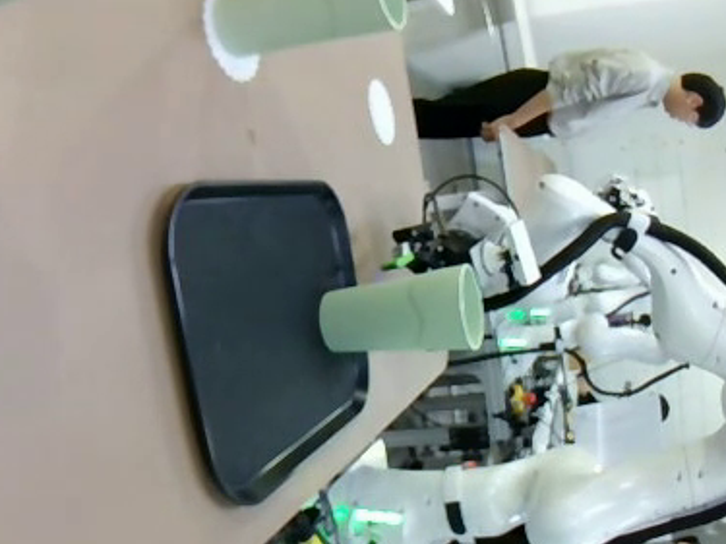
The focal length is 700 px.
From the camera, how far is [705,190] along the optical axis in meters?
4.843

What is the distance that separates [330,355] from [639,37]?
4.087 metres

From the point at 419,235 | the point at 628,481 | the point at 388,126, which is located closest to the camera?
the point at 419,235

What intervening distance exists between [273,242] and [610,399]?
2141 mm

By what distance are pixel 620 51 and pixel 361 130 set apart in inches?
75.51

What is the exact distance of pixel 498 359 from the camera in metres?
2.620

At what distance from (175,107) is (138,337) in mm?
193

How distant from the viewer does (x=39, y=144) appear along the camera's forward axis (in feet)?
1.331

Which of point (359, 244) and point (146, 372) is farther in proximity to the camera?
point (359, 244)

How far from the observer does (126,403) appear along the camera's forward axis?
453 mm

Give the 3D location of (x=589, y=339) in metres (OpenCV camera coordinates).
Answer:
(0.788, 0.228, 2.361)

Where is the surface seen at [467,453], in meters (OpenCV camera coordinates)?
(0.391, 0.680, 2.563)

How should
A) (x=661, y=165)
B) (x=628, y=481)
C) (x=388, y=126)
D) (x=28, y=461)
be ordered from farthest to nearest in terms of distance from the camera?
(x=661, y=165)
(x=388, y=126)
(x=628, y=481)
(x=28, y=461)

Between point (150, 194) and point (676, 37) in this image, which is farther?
point (676, 37)

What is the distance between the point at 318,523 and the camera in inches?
35.13

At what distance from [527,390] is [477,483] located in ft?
5.454

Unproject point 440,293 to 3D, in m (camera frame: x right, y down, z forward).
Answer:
(0.075, 0.020, 0.682)

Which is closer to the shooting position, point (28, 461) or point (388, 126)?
point (28, 461)

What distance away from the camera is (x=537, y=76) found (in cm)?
263.0

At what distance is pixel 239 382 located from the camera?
0.583 metres

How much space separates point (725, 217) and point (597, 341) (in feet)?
10.327

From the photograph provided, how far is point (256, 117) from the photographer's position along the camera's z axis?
2.222ft

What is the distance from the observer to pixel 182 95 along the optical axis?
563 millimetres
